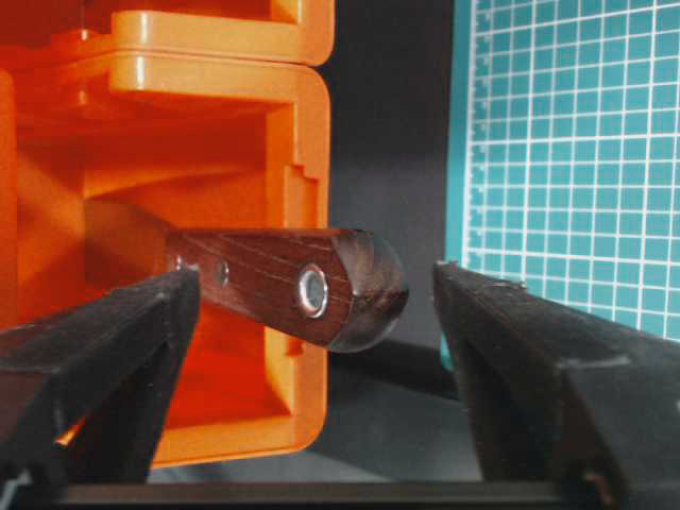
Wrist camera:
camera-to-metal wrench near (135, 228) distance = Not in view
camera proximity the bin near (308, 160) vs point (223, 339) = The bin near (308, 160)
